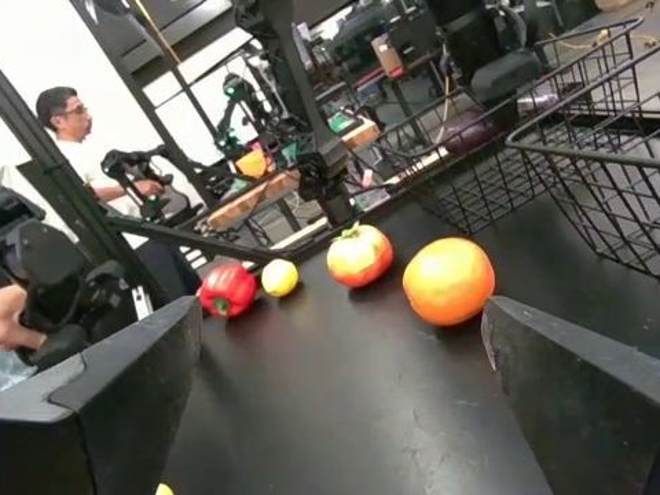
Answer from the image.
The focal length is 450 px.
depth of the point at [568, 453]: 8.1 cm
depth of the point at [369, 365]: 41.9 cm
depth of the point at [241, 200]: 180.7 cm
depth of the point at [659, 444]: 6.3 cm
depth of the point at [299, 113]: 69.4 cm
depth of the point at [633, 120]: 54.8 cm
